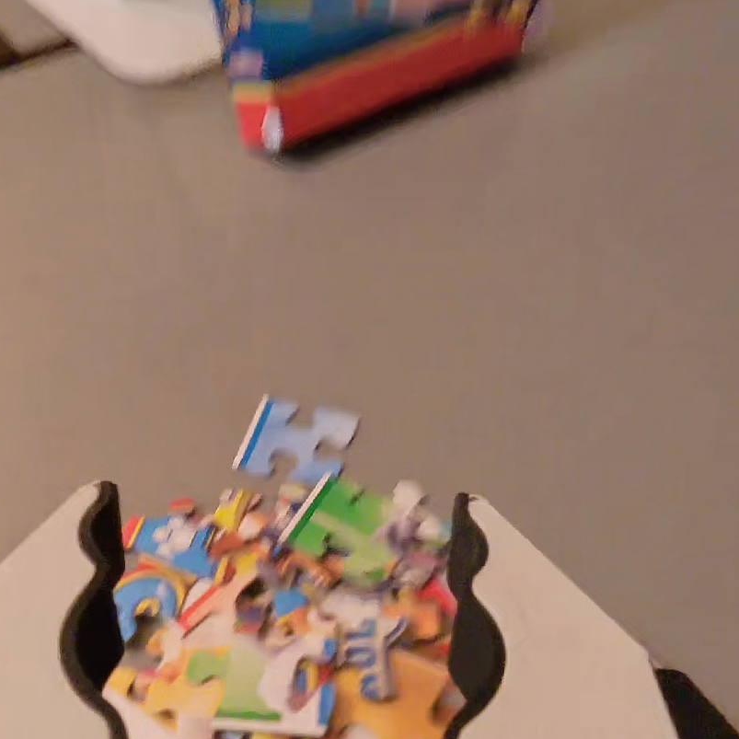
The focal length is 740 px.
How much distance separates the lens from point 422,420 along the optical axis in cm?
29.6

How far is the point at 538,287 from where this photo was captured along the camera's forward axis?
1.175ft

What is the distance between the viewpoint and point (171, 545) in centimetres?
24.3

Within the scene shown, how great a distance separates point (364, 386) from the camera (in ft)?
1.011

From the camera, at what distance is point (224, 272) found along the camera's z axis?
353 mm

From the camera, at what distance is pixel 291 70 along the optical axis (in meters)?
0.395

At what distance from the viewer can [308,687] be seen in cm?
19.7

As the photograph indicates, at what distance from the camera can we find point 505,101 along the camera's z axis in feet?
1.547
